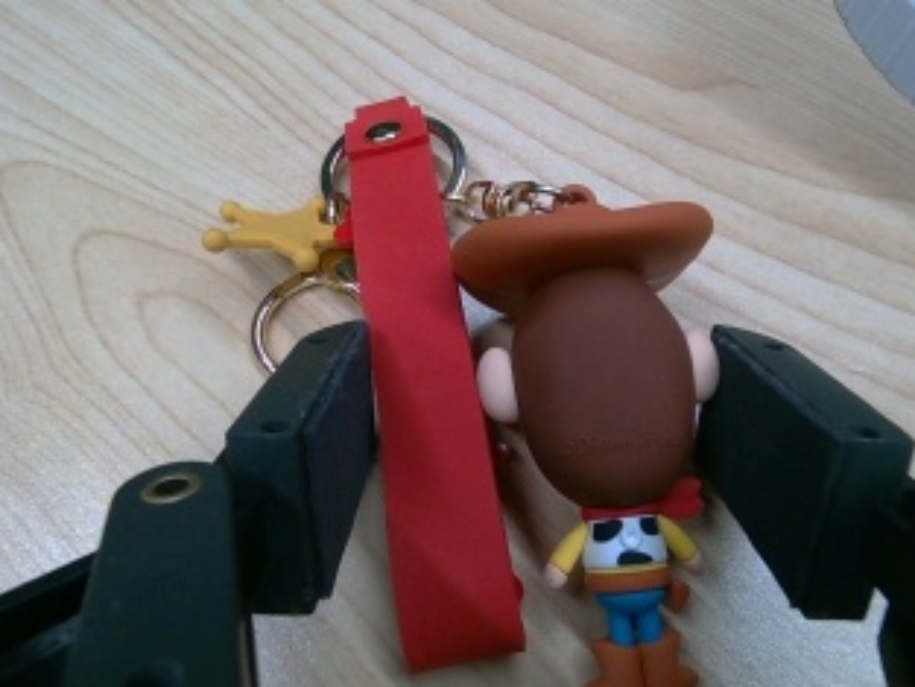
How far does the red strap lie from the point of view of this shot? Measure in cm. The camera is 8.8 cm from the red strap.
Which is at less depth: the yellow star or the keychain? The keychain is closest.
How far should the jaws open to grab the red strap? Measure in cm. Close to 1.4 cm.
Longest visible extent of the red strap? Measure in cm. Roughly 9.6 cm.
